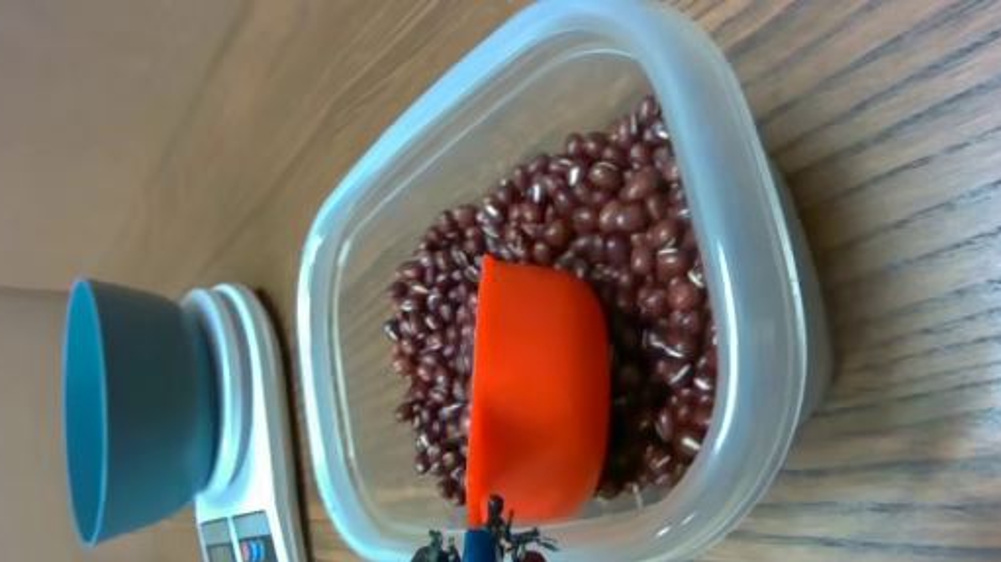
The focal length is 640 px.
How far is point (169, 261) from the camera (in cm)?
64.0
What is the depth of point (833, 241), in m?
0.155
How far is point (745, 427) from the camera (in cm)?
9.7
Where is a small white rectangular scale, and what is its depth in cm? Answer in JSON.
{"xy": [251, 531], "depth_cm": 40.0}
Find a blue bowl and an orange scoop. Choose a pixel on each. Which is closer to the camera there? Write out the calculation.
Blue bowl: pixel (138, 365), depth ≈ 35.0 cm
Orange scoop: pixel (541, 341), depth ≈ 13.9 cm
Compare the depths: 13.9 < 35.0
Closer to the camera: orange scoop
